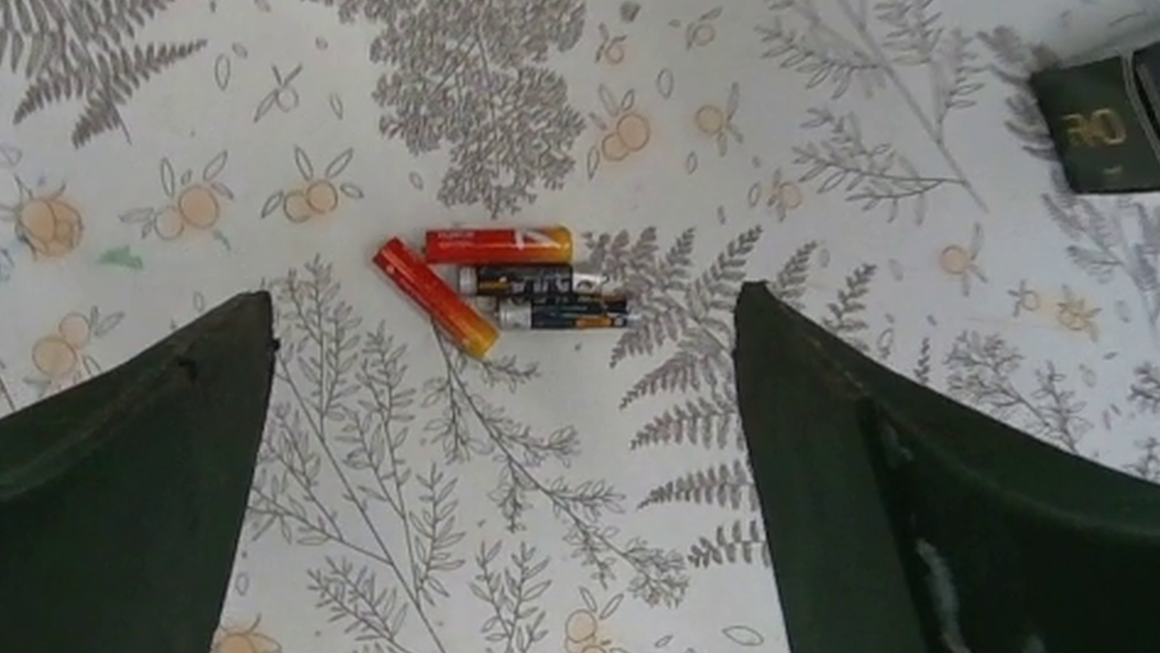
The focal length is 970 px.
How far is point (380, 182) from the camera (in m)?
0.29
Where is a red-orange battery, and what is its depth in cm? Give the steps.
Location: (458, 245)
Edges: (427, 245), (571, 245)
Span in the image = 571 - 427 = 144 px
Real span ≈ 4.2 cm
Depth = focal length * real span / span in the image = 970 * 4.2 / 144 = 28.3 cm
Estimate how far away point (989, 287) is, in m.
0.30
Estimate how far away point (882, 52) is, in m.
0.30
